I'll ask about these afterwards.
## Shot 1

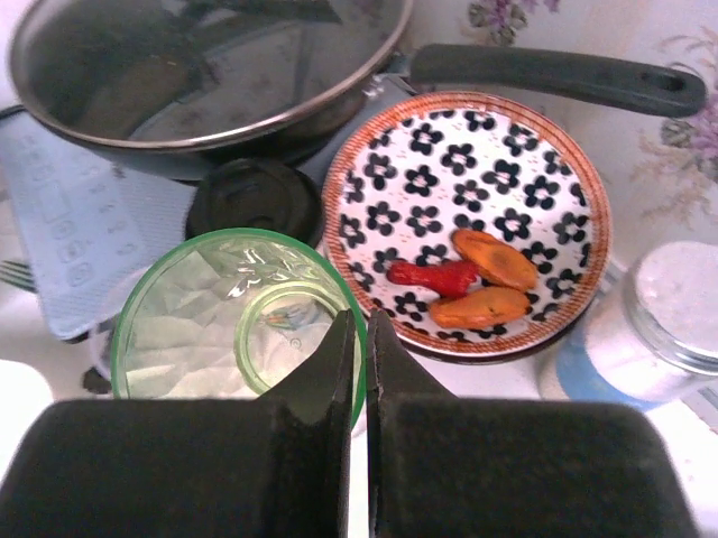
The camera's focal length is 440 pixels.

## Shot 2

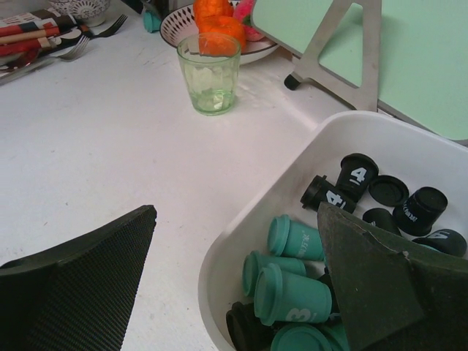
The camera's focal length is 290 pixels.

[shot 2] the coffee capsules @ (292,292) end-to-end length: 2 inches.
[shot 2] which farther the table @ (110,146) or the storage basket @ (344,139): The table.
